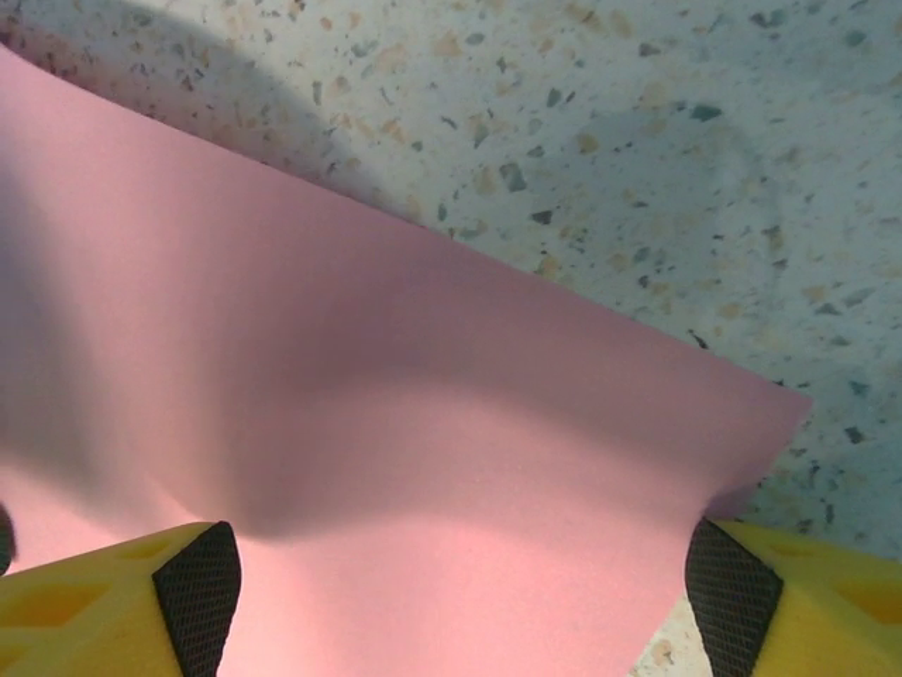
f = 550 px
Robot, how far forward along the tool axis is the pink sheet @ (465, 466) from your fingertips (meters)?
0.010 meters.
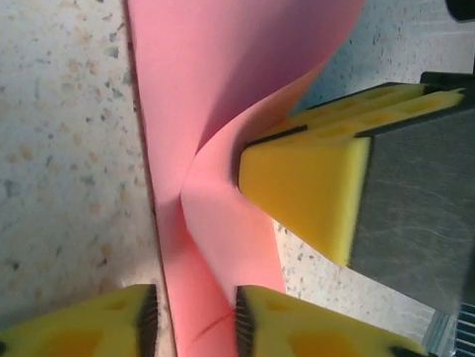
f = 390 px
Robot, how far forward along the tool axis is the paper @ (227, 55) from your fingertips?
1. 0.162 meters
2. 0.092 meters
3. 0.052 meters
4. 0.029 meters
3
